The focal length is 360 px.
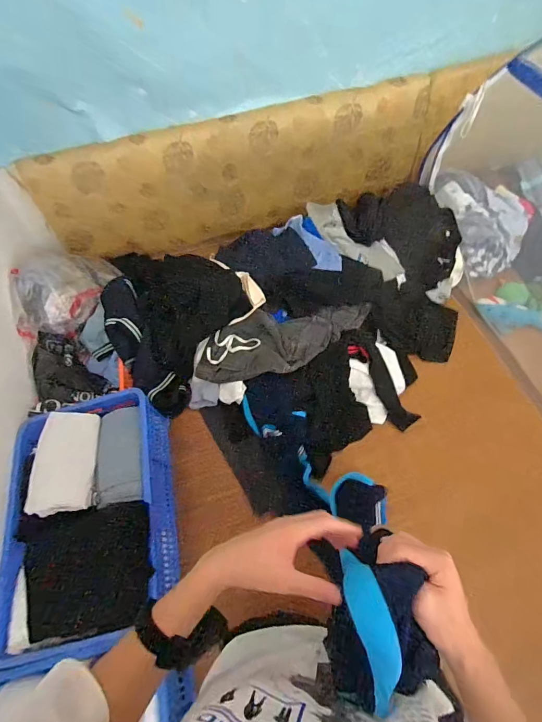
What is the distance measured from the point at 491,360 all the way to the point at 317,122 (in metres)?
1.059

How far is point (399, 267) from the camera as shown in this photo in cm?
139.5

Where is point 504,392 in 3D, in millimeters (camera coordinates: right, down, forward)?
(774, 104, 1206)

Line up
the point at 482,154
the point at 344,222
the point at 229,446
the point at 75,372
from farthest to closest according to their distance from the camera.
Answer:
the point at 482,154, the point at 344,222, the point at 75,372, the point at 229,446

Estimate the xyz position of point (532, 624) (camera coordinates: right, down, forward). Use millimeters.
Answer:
(751, 757, 1044)

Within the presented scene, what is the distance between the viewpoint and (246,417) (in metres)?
1.169

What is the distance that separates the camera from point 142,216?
141.5 cm

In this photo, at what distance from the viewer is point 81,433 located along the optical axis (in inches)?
41.94

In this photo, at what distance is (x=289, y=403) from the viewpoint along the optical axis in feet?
3.762

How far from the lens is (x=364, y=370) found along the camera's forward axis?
3.886 feet

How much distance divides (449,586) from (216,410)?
36.04 inches

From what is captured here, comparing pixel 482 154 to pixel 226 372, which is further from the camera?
pixel 482 154

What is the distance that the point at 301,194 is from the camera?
60.58 inches

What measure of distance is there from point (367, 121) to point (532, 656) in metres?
1.817

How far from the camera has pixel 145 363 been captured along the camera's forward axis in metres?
1.279

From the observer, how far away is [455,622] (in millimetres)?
372

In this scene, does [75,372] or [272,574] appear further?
[75,372]

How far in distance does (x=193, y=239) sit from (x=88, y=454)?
0.975 m

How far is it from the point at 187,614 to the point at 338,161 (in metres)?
1.558

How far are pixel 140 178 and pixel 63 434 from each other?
928 millimetres

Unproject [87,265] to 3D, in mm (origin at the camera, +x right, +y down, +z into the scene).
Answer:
(-661, -345, 1313)

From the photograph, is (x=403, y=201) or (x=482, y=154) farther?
(x=482, y=154)

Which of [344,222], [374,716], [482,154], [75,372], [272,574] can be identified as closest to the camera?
[374,716]
